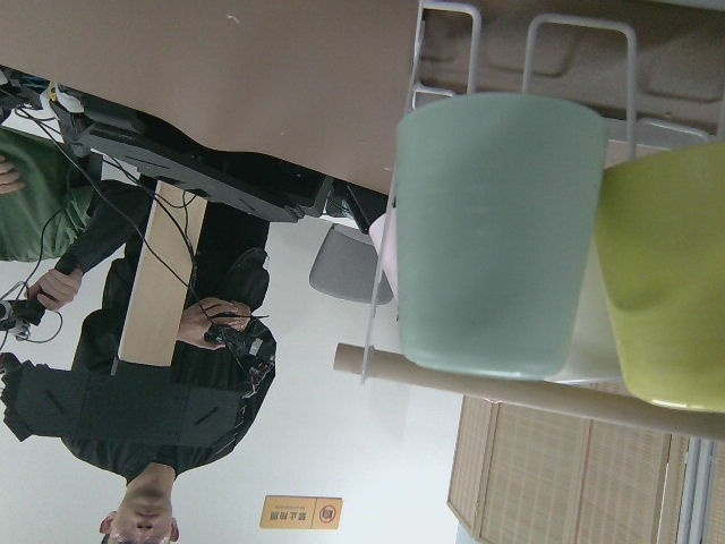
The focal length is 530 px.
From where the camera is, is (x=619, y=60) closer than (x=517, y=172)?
No

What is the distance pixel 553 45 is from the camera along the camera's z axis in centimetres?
26.3

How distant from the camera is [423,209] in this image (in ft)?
0.57

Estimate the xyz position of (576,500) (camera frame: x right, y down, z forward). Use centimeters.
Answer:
(67.0, 70.9, 165.6)

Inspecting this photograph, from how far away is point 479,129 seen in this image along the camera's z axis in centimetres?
16.1

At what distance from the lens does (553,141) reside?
15.8 cm

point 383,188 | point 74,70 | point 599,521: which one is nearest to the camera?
point 74,70

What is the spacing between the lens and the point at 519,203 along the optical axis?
15.8cm

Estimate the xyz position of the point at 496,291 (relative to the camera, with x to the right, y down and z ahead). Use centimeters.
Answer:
(4.0, 0.5, 15.7)

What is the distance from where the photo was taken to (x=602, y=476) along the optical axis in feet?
5.17

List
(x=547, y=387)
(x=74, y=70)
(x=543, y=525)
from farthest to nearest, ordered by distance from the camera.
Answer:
(x=543, y=525) → (x=74, y=70) → (x=547, y=387)

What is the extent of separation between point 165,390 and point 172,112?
0.74m

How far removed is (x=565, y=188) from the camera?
16.0 cm

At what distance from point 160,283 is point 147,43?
0.78 metres

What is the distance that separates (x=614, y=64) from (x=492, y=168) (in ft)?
0.52

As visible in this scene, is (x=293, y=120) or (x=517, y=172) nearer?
(x=517, y=172)

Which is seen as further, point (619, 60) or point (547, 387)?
point (619, 60)

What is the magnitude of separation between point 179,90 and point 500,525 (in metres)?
1.99

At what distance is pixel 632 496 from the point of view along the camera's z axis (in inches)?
57.62

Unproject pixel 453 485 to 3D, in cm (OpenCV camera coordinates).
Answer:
(39.6, 92.1, 230.5)

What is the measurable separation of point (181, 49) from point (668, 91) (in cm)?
29.0

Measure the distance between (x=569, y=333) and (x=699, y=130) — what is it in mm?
212

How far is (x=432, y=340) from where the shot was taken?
16.6 centimetres
